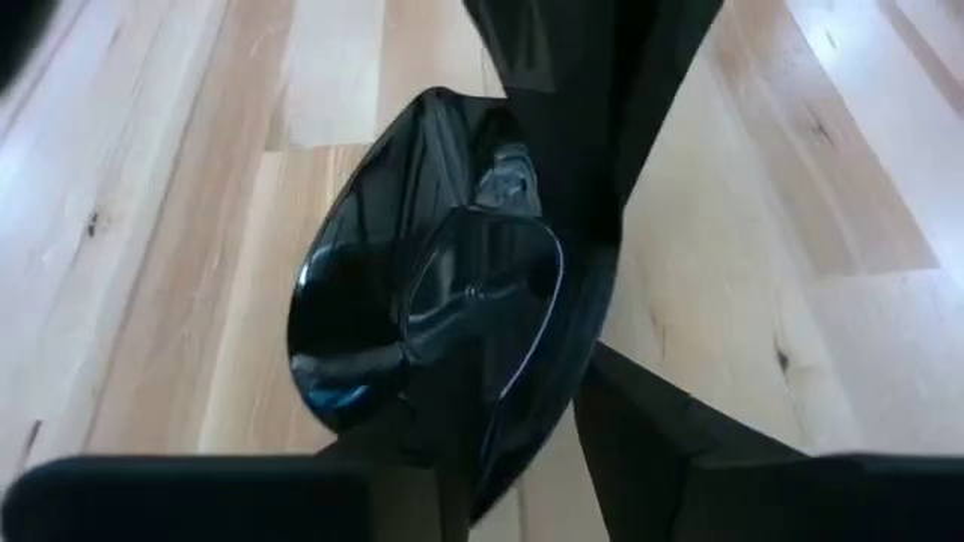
L/R of the glossy black teardrop-shaped plate at (430, 301) w.r.t. gripper = left
Camera frame vertical offset sign from the gripper's centerline for the glossy black teardrop-shaped plate at (430, 301) = up
